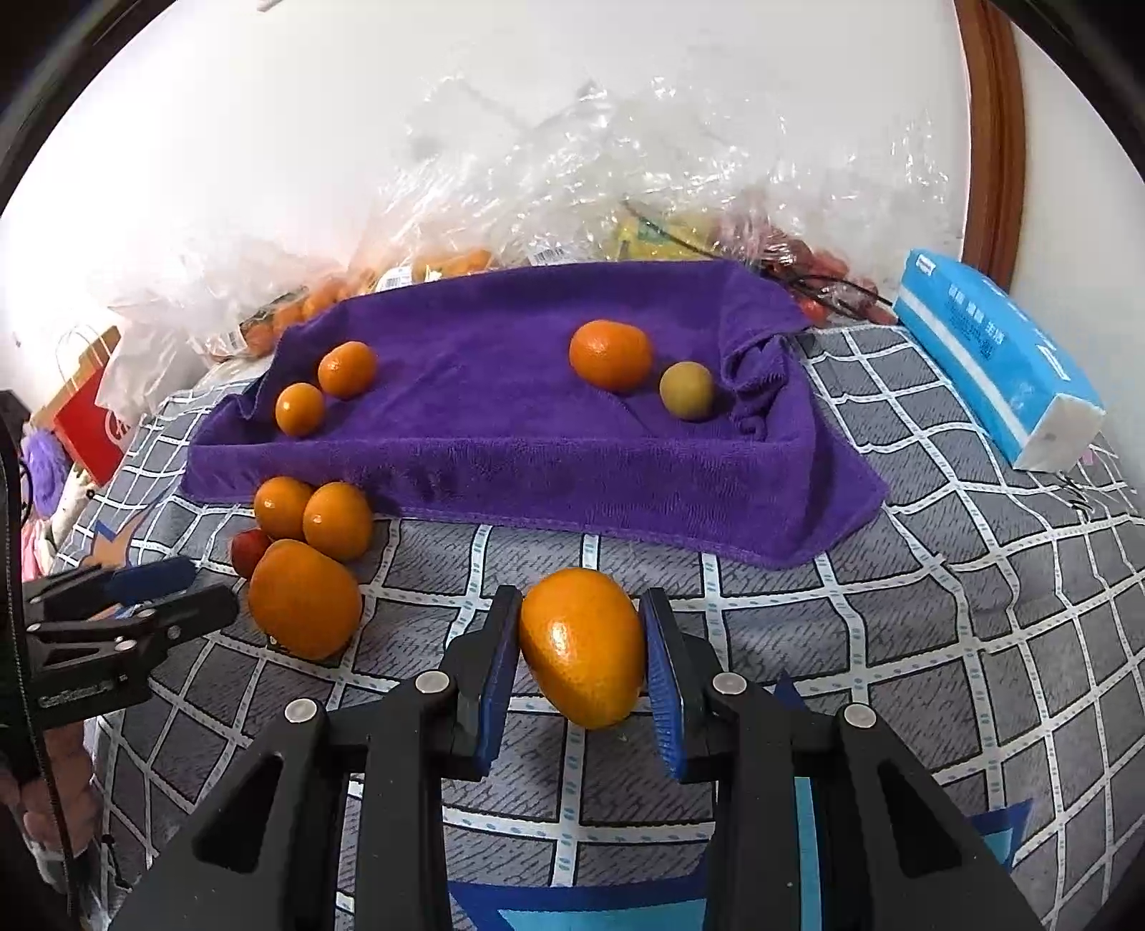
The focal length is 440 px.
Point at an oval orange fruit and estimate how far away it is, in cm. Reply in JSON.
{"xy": [340, 518], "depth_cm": 15.8}
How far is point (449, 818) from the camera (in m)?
0.10
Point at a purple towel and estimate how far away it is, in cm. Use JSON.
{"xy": [479, 425], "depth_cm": 22.0}
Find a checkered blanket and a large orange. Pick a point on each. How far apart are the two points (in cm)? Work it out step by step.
Checkered blanket: at (904, 619), depth ≈ 10.8 cm
Large orange: at (582, 634), depth ≈ 9.8 cm
Gap across the image ≈ 10.2 cm
Depth gap = 10.8 - 9.8 = 1.0 cm
Straight-line distance = sqrt(gap across the image^2 + depth gap^2) = sqrt(10.2^2 + 1.0^2) = 10.2 cm
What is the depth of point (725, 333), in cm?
22.6
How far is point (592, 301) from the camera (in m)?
0.29
